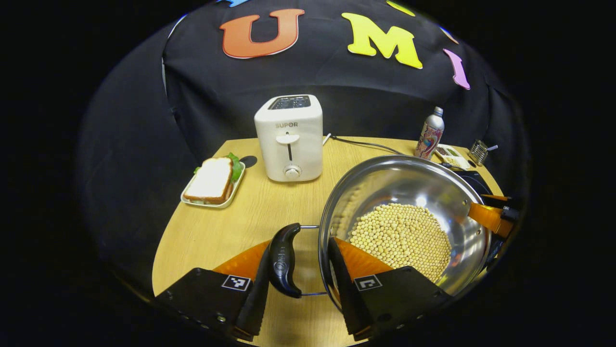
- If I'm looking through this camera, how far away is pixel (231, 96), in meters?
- approx. 0.417 m
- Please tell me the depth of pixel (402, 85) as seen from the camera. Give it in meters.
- approx. 0.407 m
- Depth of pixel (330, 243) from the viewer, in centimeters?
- approx. 12.8 cm
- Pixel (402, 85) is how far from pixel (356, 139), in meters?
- approx. 0.347 m
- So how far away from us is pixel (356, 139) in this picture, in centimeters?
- approx. 45.2 cm
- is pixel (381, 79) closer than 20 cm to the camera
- no
